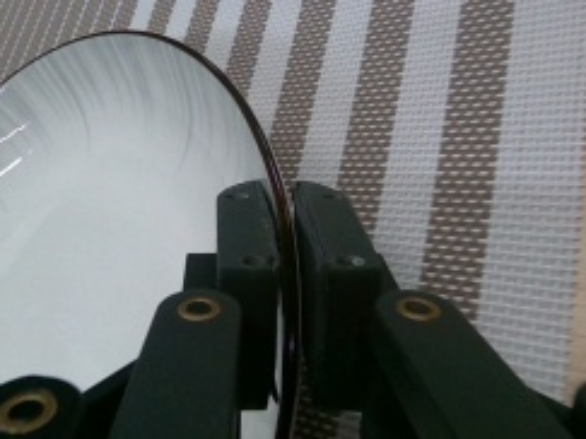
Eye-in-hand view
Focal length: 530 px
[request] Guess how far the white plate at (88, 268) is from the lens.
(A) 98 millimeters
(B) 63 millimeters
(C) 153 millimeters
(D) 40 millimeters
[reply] C
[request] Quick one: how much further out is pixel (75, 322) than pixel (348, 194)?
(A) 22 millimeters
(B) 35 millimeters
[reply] A
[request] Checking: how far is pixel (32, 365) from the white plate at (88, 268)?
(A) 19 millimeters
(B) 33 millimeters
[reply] B
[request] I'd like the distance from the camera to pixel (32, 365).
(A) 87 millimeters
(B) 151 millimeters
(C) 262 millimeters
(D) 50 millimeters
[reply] B
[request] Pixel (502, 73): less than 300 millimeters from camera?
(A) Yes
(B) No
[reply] A
